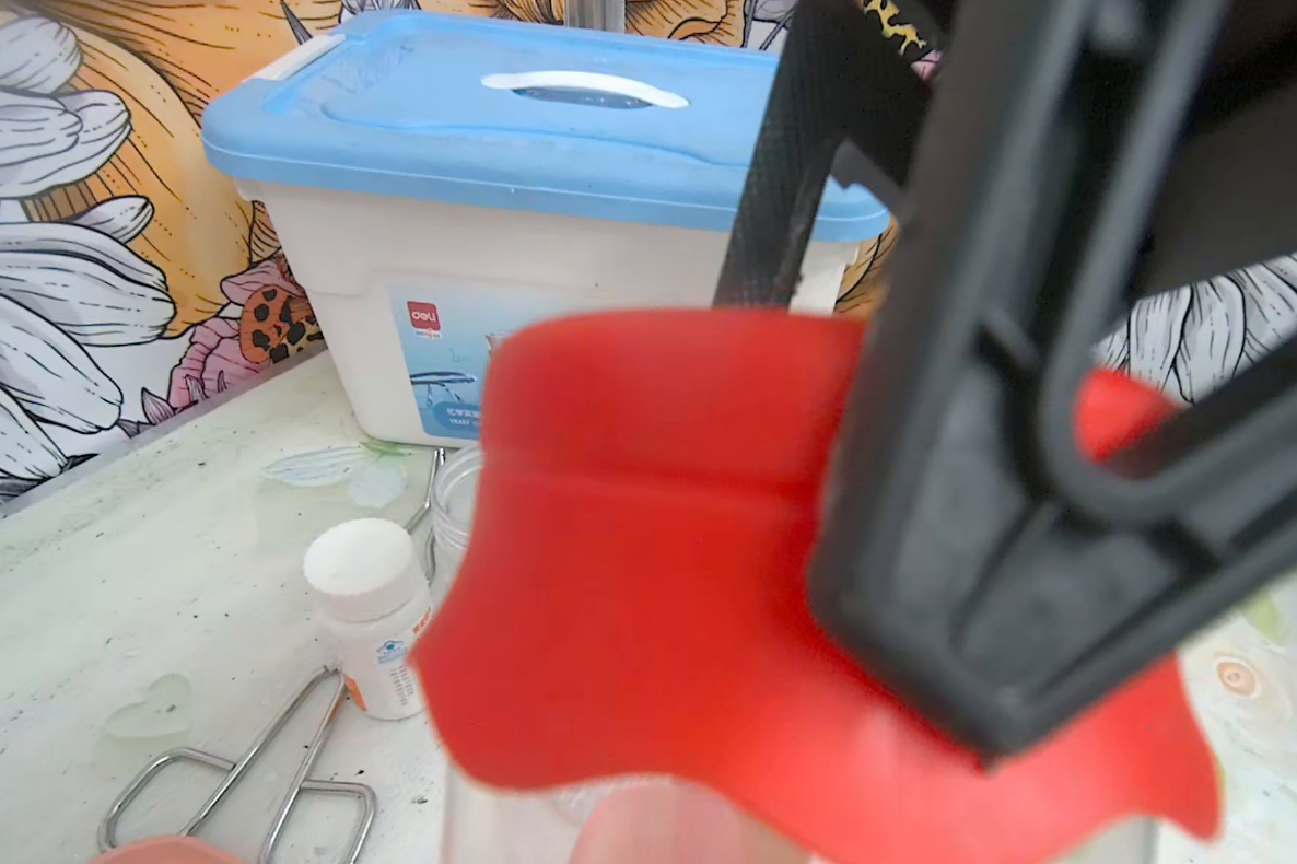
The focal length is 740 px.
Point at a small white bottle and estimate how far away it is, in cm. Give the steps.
Pixel: (361, 569)
Edges: (345, 523), (415, 714)
Apparent span = sqrt((415 - 345)^2 + (714 - 523)^2) = 203 px
True span ≈ 8.8 cm
Depth = focal length * true span / apparent span = 740 * 8.8 / 203 = 32.1 cm
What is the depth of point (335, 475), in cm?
45.5
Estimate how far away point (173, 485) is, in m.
0.437
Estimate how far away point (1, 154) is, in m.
0.382
